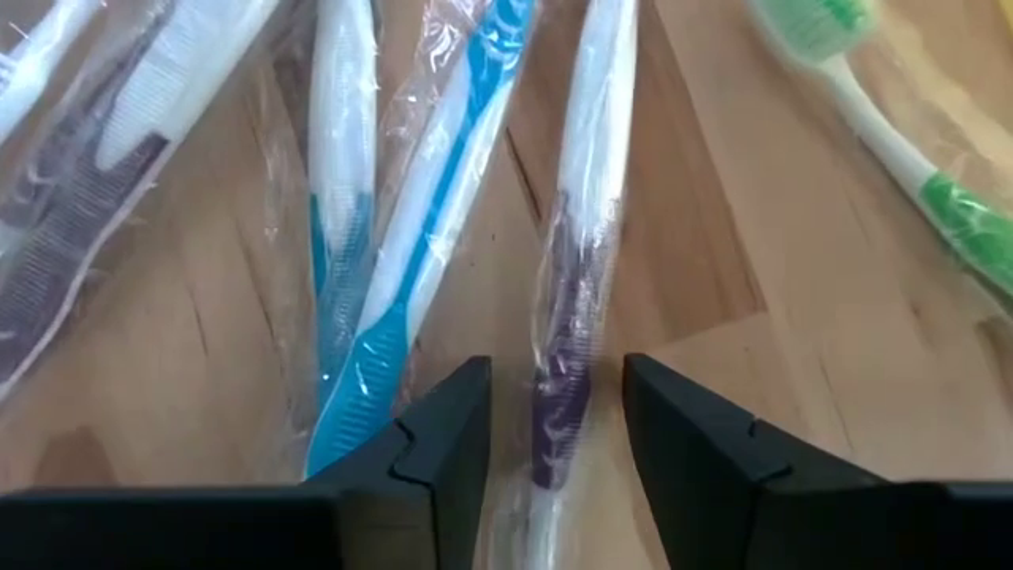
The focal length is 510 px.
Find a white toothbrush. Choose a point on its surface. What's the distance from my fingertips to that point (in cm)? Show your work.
Where the fingertips would meet: at (566, 371), depth ≈ 10.9 cm
White toothbrush: at (106, 149), depth ≈ 9.9 cm
Forward = object depth - fingertip depth = 9.9 - 10.9 = -1.0 cm
Right of the fingertips ≈ -9.1 cm
Down from the fingertips ≈ -4.5 cm
Distance = sqrt(forward^2 + right^2 + down^2) = sqrt((-1.0)^2 + (-9.1)^2 + (-4.5)^2) = 10.2 cm
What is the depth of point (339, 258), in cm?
10.1
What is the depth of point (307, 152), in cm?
10.9
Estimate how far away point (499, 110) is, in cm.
10.8
